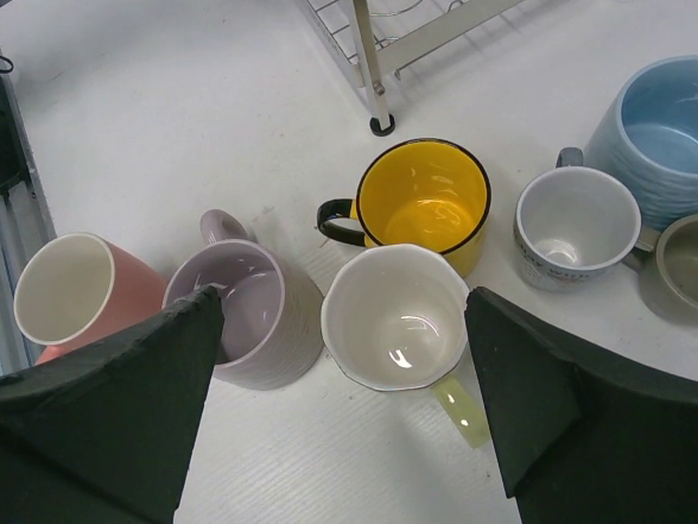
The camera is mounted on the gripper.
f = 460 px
1. If y grows downward from the top of the photo, does the pink mug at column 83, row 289 have a bigger y than the grey-blue cup at column 659, row 140?
yes
2. Working rightmost-first in the camera view, which should be grasped before the other, the pink mug or the grey-green cup at column 680, row 262?
the grey-green cup
3. To tow the pink mug farther from the grey-blue cup at column 659, row 140, which way should the robot drag it, right or left?
left
4. If a printed copy of the photo were rotated by 180 degrees once, where would the grey-blue cup at column 659, row 140 be, right or left?
left
5. Would shoving the grey-green cup at column 680, row 262 leftward bring it closer to the middle of the picture?
yes
6. Sweeping a ruler's edge top-to-bottom across the picture, which object does it meet first, the pink mug or the grey-blue cup at column 659, row 140?
the grey-blue cup
